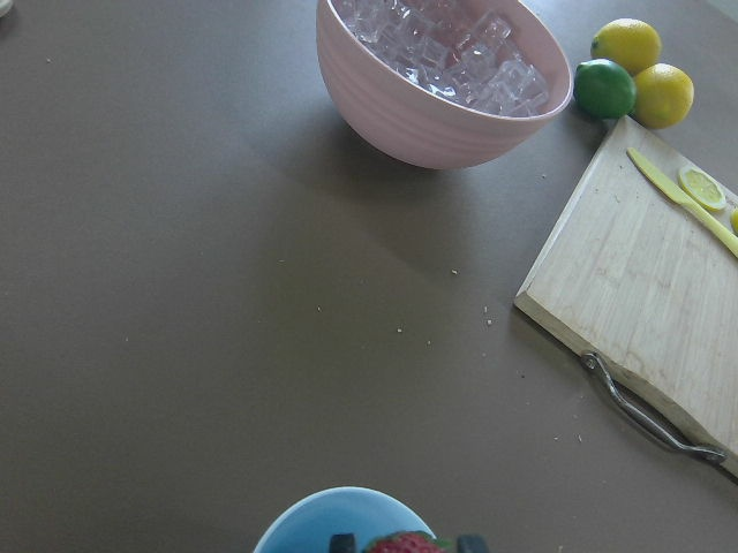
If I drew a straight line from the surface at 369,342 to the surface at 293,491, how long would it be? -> 9.9 centimetres.
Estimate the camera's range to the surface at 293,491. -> 26.5 centimetres.
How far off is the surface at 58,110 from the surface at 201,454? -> 23.7 centimetres.
